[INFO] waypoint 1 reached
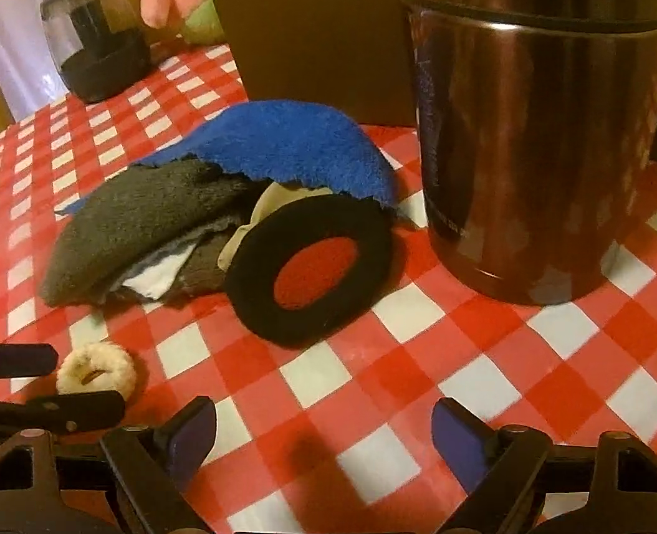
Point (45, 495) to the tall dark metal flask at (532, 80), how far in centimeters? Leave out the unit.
16.8

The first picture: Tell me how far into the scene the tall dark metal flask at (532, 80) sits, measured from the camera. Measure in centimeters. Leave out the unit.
13.4

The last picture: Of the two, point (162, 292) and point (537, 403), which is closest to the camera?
point (537, 403)

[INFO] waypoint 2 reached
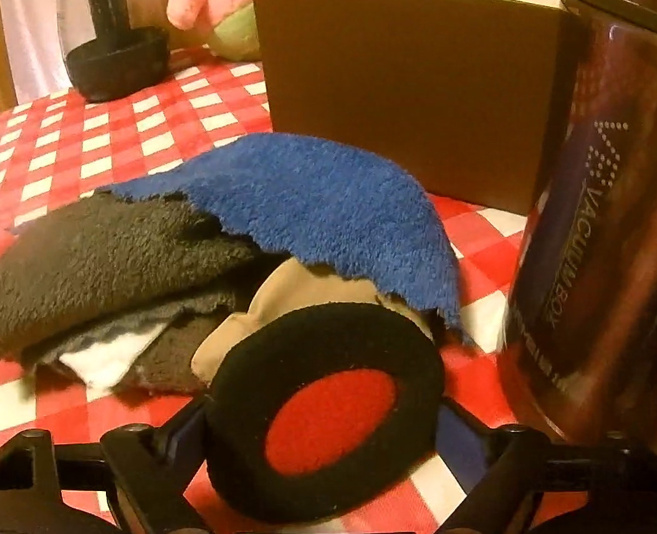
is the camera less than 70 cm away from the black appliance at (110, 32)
Yes

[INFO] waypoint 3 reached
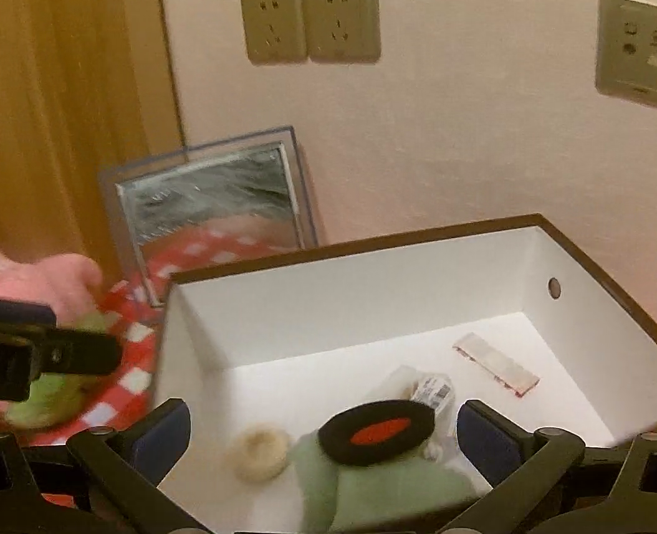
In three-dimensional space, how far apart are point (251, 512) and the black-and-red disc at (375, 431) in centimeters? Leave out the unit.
11.0

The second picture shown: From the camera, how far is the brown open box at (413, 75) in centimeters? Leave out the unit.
22.1

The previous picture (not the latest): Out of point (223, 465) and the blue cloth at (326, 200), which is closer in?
point (223, 465)

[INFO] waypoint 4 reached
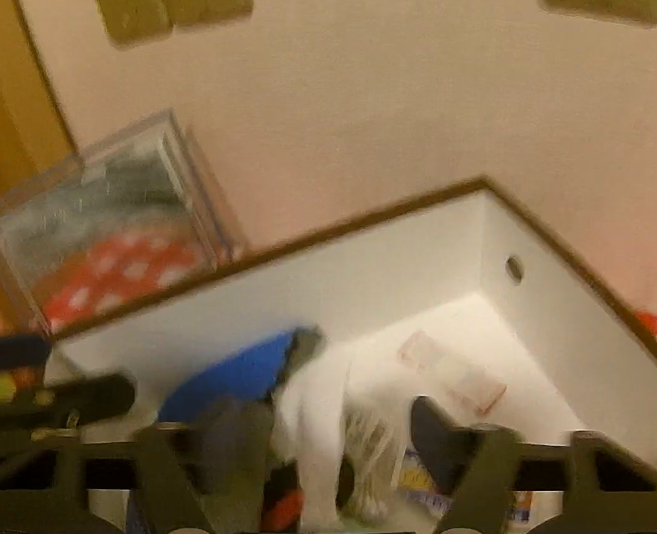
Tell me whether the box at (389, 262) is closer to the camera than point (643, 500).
No

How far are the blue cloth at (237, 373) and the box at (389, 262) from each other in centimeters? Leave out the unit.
13.7

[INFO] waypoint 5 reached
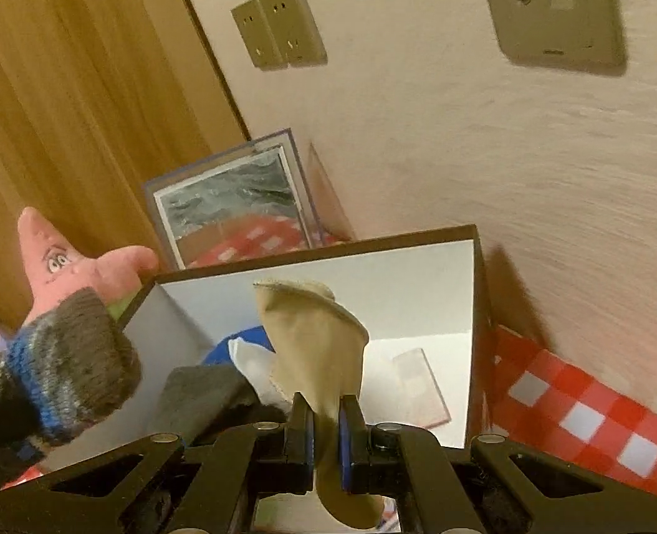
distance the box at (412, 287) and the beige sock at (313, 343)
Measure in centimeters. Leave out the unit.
25.3

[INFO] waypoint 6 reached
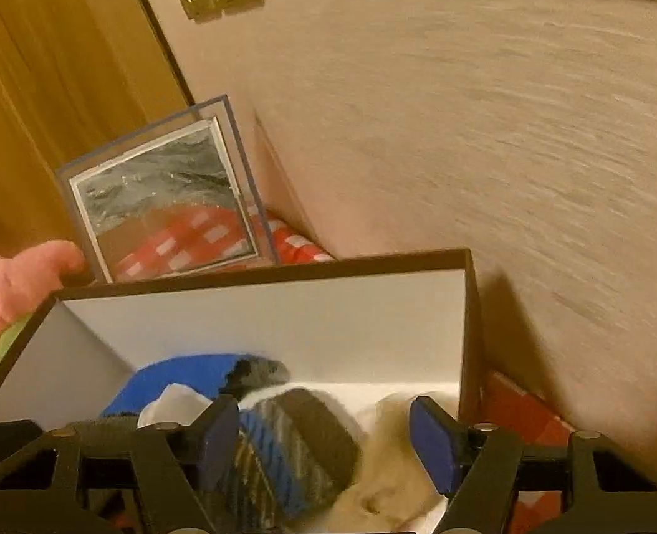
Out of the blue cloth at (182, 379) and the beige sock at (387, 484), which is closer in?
beige sock

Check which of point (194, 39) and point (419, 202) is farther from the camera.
point (194, 39)

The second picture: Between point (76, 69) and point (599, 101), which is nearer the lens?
point (599, 101)

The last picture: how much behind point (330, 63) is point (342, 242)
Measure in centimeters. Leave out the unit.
16.0

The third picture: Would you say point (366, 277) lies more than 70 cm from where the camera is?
No

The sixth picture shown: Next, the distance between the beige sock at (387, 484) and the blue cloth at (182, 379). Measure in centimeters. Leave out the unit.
17.9

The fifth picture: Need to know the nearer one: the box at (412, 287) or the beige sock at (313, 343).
beige sock

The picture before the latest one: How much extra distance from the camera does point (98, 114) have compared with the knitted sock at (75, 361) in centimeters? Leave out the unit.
38.0

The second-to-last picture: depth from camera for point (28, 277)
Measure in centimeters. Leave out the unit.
56.0

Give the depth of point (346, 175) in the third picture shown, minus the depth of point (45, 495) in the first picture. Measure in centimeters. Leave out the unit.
46.6

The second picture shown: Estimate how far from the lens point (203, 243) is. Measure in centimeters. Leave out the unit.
16.9

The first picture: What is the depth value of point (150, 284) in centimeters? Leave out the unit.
25.2

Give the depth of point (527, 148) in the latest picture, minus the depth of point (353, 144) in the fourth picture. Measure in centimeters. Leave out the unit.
-19.4

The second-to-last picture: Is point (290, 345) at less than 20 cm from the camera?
Yes

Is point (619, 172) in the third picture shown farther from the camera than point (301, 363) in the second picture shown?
Yes

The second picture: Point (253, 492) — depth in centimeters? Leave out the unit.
12.6

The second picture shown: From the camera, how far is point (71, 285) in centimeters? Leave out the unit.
15.5

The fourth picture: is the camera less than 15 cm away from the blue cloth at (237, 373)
No

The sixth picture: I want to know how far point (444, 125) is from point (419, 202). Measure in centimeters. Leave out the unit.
6.9

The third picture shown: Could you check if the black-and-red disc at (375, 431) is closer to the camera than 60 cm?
Yes

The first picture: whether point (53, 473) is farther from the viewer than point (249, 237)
No

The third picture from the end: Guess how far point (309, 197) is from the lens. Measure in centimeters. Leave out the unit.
43.2

